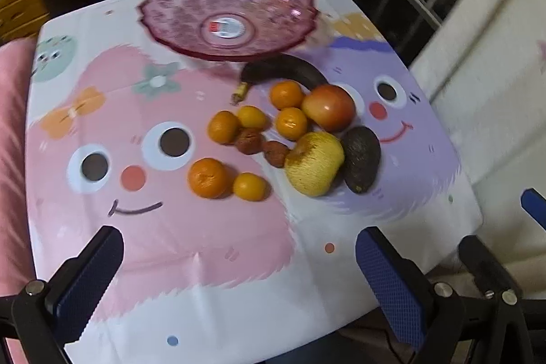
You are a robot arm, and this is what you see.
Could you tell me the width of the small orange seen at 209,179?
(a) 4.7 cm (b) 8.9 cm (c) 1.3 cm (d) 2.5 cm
a
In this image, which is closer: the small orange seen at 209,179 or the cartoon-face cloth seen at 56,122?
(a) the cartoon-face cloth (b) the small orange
b
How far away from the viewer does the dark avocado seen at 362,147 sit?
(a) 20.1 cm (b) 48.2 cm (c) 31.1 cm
c
